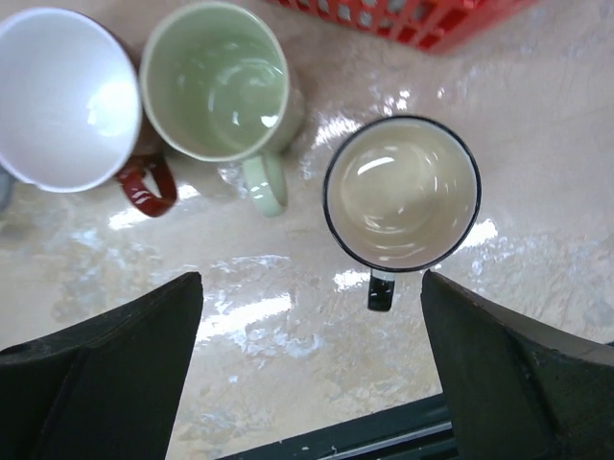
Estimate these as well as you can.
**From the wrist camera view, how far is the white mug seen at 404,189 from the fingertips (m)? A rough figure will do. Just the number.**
0.17

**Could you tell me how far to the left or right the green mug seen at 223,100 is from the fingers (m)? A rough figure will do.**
left: 0.07

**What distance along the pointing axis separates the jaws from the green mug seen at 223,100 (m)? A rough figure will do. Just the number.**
0.19

